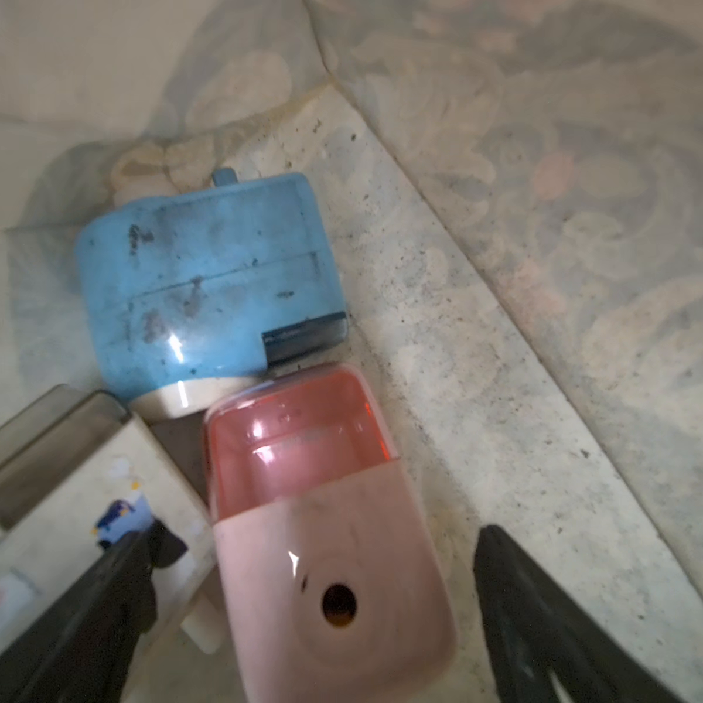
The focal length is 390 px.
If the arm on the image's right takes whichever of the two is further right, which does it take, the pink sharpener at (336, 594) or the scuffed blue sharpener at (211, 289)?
the pink sharpener
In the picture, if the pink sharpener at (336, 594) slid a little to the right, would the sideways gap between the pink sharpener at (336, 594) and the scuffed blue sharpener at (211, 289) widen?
yes
